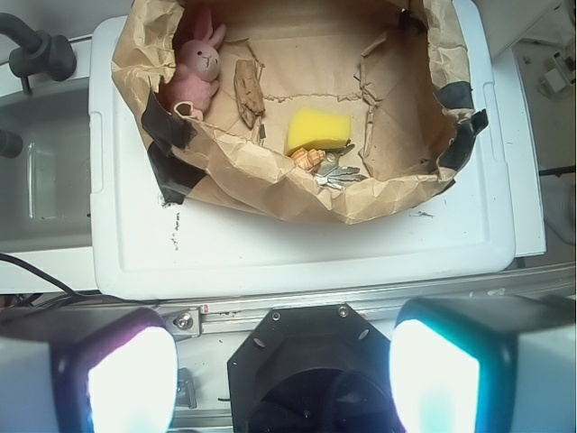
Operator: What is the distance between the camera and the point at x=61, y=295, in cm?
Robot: About 32.7 cm
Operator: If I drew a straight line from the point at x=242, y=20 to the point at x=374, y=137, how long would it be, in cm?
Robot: About 18.4 cm
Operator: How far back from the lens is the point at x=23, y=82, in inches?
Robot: About 13.3 in
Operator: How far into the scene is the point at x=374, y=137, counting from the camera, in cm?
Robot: About 29.9 cm
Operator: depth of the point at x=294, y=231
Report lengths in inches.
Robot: About 12.2 in
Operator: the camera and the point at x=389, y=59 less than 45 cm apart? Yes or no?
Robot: Yes
